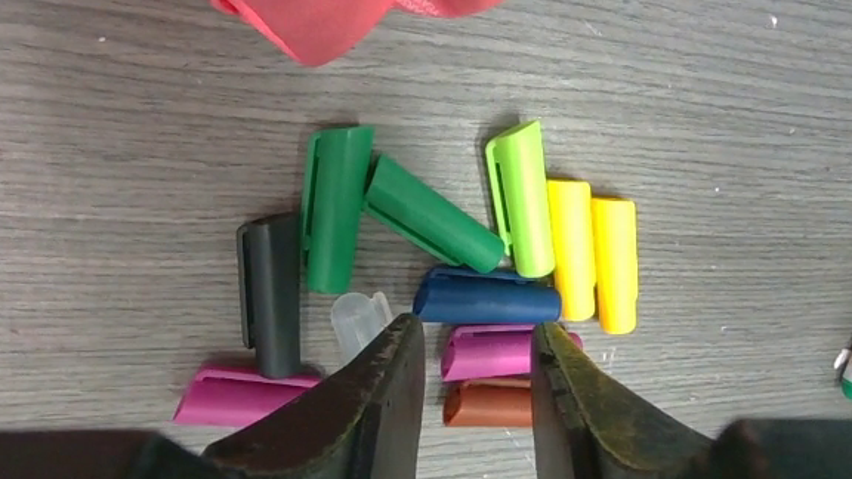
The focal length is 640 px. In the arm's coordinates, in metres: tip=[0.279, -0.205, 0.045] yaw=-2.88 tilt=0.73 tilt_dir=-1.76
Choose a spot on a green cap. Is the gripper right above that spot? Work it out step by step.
Green cap: pixel (404, 203)
Spot straight below the gripper: (446, 308)
Offset right in the image ≈ -0.011 m
Offset up in the image ≈ 0.029 m
Image right, in the arm's axes = (cos(yaw), sin(yaw)) = (cos(-2.88), sin(-2.88)) = (-0.966, -0.259)
Image up, in the arm's axes = (-sin(yaw), cos(yaw)) = (0.259, -0.966)
Move = offset right × image right + offset up × image up = -0.011 × (-0.966, -0.259) + 0.029 × (0.259, -0.966) = (0.018, -0.025) m
Target = tip + move = (0.279, -0.205) + (0.018, -0.025) = (0.297, -0.230) m
Distance to move = √(0.018² + (-0.025)²) = 0.031 m
Lined up (within 0.02 m)? 0.031 ≥ 0.02, so no
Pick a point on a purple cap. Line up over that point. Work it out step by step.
Purple cap: pixel (487, 349)
Spot straight below the gripper: (446, 308)
Offset right in the image ≈ 0.012 m
Offset up in the image ≈ -0.014 m
Image right, in the arm's axes = (cos(yaw), sin(yaw)) = (cos(-2.88), sin(-2.88)) = (-0.966, -0.259)
Image up, in the arm's axes = (-sin(yaw), cos(yaw)) = (0.259, -0.966)
Move = offset right × image right + offset up × image up = 0.012 × (-0.966, -0.259) + (-0.014) × (0.259, -0.966) = (-0.015, 0.010) m
Target = tip + move = (0.279, -0.205) + (-0.015, 0.010) = (0.264, -0.195) m
Distance to move = √((-0.015)² + 0.010²) = 0.018 m
Already lined up (within 0.02 m)? 0.018 < 0.02, so yes
